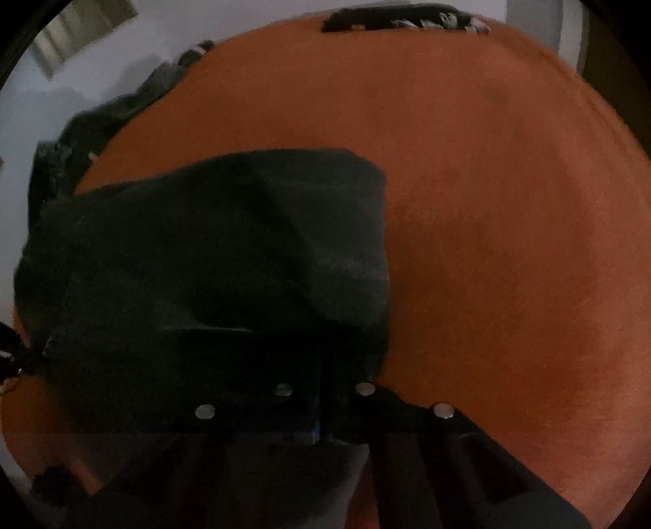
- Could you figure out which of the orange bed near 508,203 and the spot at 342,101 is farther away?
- the spot at 342,101
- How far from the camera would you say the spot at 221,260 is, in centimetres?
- ~13.7 centimetres
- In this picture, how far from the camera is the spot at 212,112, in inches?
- ~10.1 inches
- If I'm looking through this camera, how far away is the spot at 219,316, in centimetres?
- ~13.4 centimetres
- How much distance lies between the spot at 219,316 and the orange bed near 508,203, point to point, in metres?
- ~0.182 metres
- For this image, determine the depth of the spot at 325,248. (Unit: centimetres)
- ~13.0 centimetres
